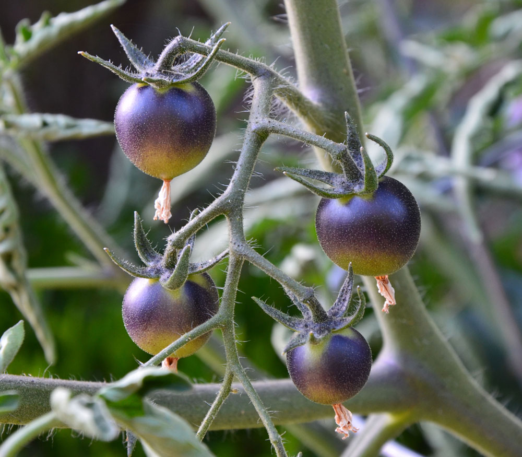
**please estimate depth for the green calyx near (x=164, y=62)
Give it in m.**
The camera is 0.146 meters from the green calyx near (x=164, y=62).

**If I'm looking through this camera, how far away is the tomato fruit near (x=370, y=229)? Give it in m.**
Roughly 0.148 meters.

**Check whether the spot at (x=303, y=19) lies at a greater depth than the pointed sepal near (x=313, y=187). (yes/no)**
yes

**Tell me how far into the scene the spot at (x=152, y=129) sits, measured from the camera. Give it in m.**
Its depth is about 0.146 meters.

**Checking: how far is the spot at (x=327, y=315) from my camera right now? Give it in m.**
It's about 0.152 meters away.

